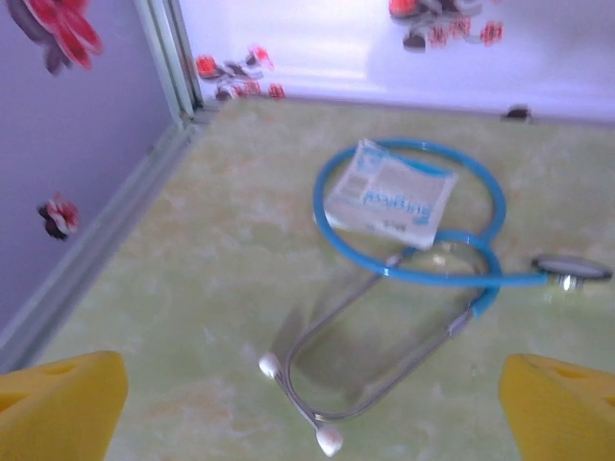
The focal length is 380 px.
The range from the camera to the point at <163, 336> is 249 millimeters.
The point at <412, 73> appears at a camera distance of 419 millimeters.
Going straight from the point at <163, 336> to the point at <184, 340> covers 14 millimeters.
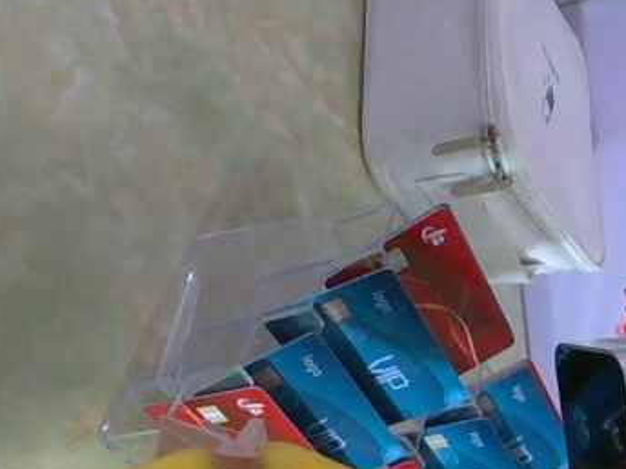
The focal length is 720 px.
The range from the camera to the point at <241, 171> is 359 millimeters.
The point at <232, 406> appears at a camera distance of 266 millimeters.
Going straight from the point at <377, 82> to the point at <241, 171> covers 159 millimeters.
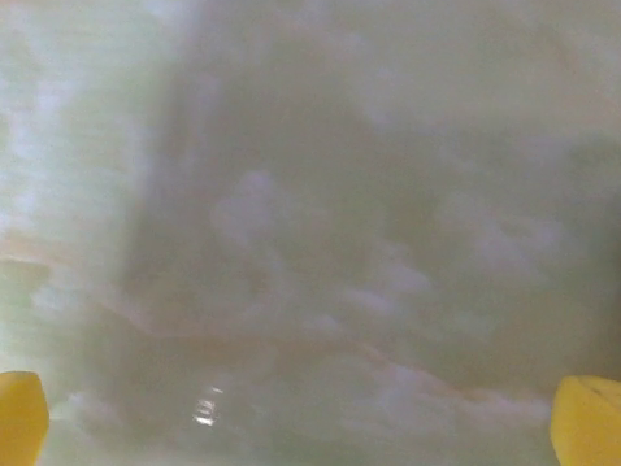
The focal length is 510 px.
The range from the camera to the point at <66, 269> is 100 millimeters.
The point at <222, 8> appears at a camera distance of 93 millimeters.
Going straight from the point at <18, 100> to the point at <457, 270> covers 91 millimeters.
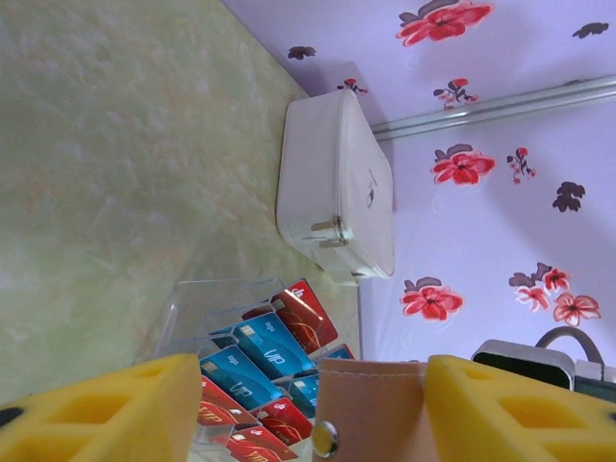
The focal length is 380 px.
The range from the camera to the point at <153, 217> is 303 millimeters.
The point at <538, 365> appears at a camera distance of 171 millimeters.
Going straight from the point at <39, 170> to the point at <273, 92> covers 343 millimeters.
